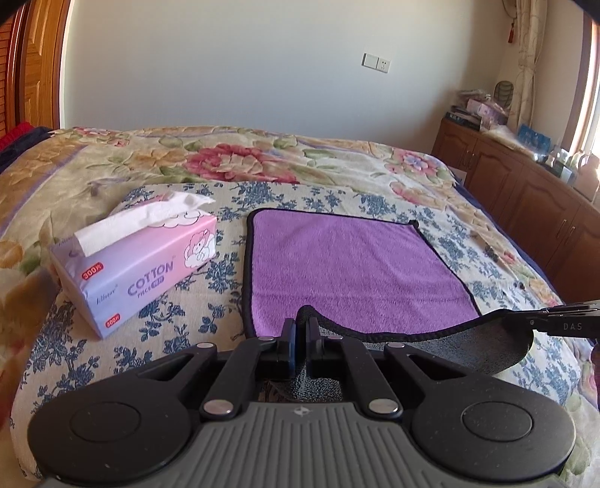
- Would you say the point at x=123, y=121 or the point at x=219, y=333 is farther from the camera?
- The point at x=123, y=121
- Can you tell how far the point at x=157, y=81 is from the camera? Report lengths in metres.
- Approx. 1.165 m
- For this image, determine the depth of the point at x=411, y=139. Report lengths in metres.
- Approx. 1.652 m
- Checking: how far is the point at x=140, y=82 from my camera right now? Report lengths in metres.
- Approx. 1.137 m
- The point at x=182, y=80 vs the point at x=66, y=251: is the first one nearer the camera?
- No
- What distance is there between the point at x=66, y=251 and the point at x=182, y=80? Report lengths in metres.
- Approx. 1.497 m
